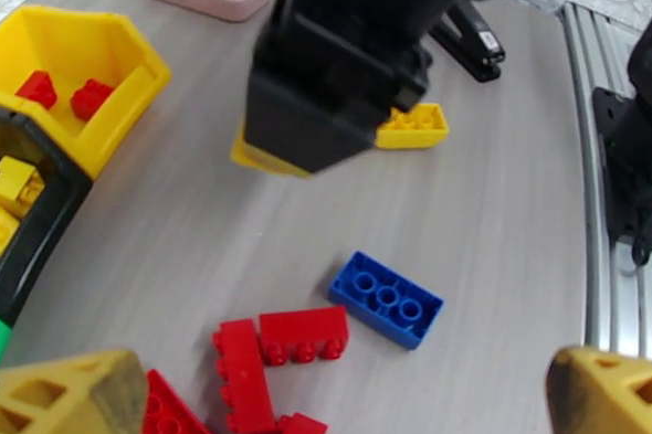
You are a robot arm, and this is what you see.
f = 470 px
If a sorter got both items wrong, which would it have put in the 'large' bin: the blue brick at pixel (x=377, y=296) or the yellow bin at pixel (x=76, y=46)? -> the blue brick
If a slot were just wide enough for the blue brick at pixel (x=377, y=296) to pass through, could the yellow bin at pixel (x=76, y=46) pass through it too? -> no
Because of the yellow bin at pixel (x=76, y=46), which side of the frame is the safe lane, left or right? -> right
